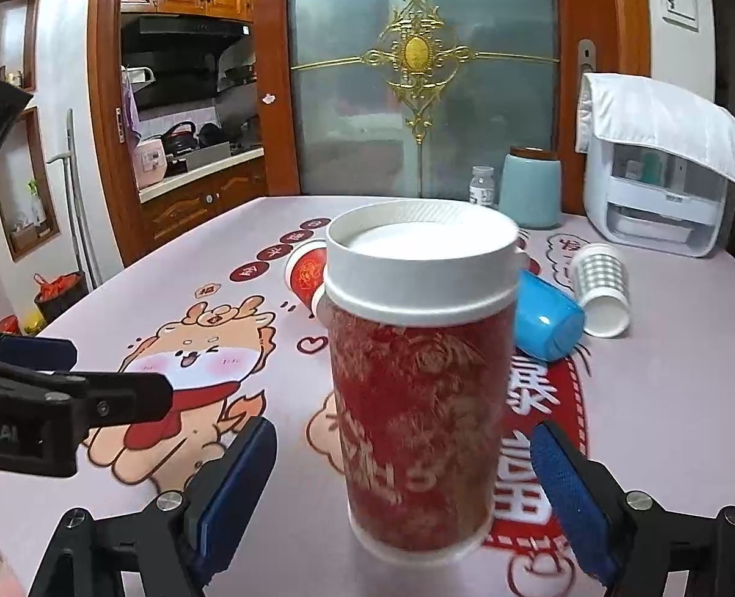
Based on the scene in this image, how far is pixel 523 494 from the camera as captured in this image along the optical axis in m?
0.198

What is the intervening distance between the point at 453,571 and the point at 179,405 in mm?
259

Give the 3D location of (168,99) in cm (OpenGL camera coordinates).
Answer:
(-123.2, 122.4, -182.5)

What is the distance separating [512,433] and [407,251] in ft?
0.654

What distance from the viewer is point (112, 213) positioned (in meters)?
1.203

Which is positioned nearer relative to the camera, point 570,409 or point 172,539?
point 172,539

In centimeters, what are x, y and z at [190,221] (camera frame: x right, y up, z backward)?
(-84.8, 37.5, -163.3)

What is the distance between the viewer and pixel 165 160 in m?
1.498

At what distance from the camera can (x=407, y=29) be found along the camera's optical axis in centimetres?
66.2

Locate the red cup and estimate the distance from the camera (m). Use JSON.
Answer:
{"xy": [418, 397], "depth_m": 0.112}

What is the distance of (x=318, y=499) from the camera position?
0.696 feet

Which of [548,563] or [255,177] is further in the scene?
[255,177]

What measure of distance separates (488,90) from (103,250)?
5.175 feet

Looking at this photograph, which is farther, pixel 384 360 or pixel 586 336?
pixel 586 336

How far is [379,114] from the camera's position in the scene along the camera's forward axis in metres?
0.793

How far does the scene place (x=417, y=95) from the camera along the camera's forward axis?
2.422 ft

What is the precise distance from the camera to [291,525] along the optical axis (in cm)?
19.5

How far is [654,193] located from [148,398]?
0.675 meters

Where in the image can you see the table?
[723, 428]
